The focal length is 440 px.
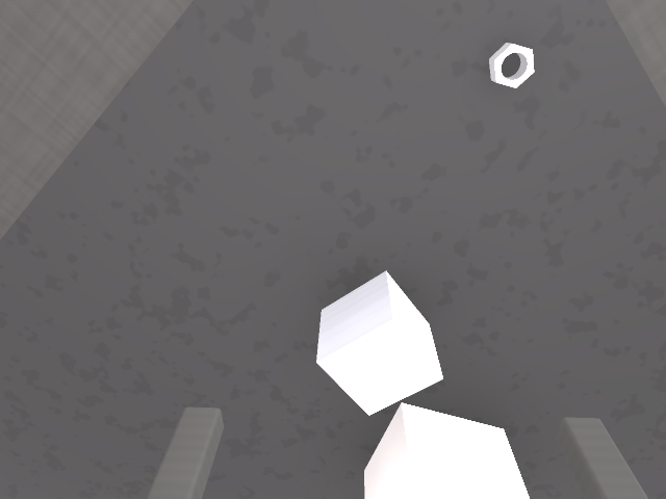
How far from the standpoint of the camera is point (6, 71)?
4.86 inches

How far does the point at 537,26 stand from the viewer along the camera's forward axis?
113mm

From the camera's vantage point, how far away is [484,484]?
0.153 metres

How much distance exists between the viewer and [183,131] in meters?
0.129

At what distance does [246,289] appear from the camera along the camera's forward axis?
0.505 ft

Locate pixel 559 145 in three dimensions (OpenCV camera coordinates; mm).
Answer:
(65, -30, 127)

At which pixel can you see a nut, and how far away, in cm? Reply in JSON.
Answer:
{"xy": [522, 70], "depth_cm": 11.5}

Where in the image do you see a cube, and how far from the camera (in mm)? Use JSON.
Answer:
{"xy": [377, 345], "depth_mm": 128}

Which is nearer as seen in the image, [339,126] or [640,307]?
[339,126]

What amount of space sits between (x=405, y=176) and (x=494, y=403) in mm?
103

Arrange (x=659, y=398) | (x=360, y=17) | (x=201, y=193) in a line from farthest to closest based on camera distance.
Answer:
(x=659, y=398)
(x=201, y=193)
(x=360, y=17)

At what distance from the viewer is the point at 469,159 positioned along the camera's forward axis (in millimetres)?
130

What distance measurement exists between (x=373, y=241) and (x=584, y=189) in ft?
0.216

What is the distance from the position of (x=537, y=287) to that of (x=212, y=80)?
122 mm

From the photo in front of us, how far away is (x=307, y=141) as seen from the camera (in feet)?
0.423

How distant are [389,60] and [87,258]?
0.385 ft

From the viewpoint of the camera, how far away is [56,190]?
0.139 m

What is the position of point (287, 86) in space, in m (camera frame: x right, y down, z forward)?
(-0.013, -0.045, 0.122)
